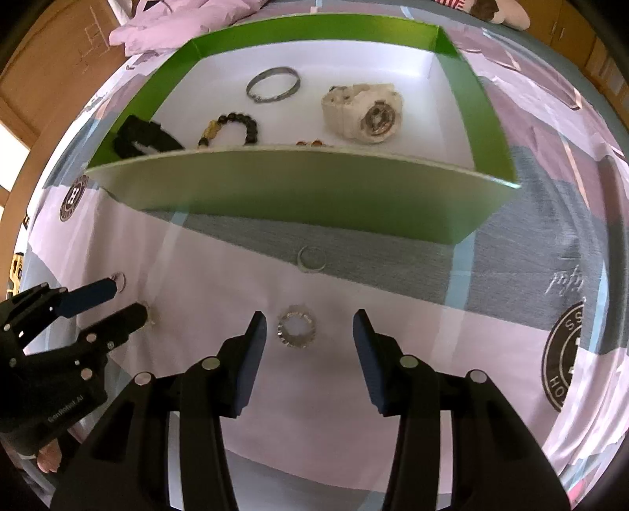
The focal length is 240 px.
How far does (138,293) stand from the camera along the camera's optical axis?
0.515 ft

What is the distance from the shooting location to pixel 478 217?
3.91 inches

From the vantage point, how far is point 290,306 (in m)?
0.141

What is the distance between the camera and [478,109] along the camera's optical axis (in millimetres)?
99

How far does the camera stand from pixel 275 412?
12.2cm

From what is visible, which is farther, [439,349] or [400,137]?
[400,137]

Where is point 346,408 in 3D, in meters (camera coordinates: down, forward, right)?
(0.088, 0.118, 0.020)

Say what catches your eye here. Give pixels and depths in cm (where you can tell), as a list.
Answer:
- box (314,188): 11.1 cm
- plain ring (312,259)
- sparkly toothed ring (297,324)

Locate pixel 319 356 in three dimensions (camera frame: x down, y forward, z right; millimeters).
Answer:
(58, 130, 5)

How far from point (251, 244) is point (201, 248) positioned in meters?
0.039

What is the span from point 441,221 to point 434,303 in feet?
0.162

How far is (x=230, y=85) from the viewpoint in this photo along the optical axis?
0.220 m

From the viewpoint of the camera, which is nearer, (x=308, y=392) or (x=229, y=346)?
(x=229, y=346)

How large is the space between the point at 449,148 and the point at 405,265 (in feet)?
0.341

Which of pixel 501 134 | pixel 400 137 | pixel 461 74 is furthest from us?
pixel 400 137

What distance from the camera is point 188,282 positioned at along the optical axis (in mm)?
154

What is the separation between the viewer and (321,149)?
0.276 feet

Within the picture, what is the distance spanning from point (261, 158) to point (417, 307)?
0.115 meters
